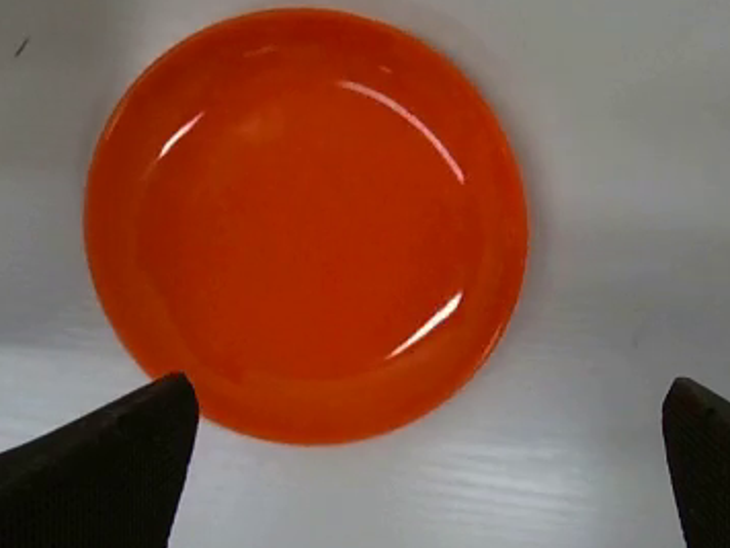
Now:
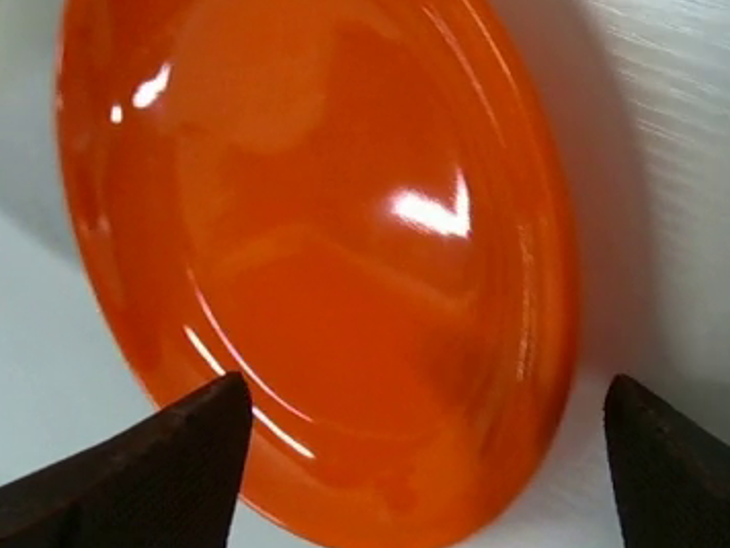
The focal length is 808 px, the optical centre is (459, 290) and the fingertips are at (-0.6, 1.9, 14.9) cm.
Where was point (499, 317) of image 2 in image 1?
[481, 248]
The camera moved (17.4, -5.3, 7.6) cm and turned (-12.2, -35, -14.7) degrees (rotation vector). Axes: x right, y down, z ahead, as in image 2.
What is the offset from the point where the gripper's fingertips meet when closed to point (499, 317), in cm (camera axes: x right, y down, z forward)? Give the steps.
Match in image 1: (481, 248)
Lens distortion: small
Corrected for the turn = (481, 248) rotated by (12.2, 35, 14.7) degrees = (1109, 120)
Disparity in x = 1109 − 499 = 610 px
Pixels from centre = 1109 − 459 = 650 px
Depth = (focal length × move right − pixels from centre × move ahead) ÷ disparity = (808 × 17.4 − 650 × 7.6) ÷ 610 = (14059.2 − 4940) ÷ 610 = 9119.2 ÷ 610 = 14.9 cm
Right of the camera = (x − centre x) × depth ÷ focal length = (499 − 459) × 14.9 ÷ 808 = 0.7 cm
Down from the camera = (y − centre y) × depth ÷ focal length = (317 − 290) × 14.9 ÷ 808 = 0.5 cm
Offset = (right, down, depth) − fingertips = (0.7, 0.5, 14.9) − (-0.6, 1.9, 14.9) = (1.3, -1.4, 0.0) cm
Would the fingertips close on that exact spot? maybe
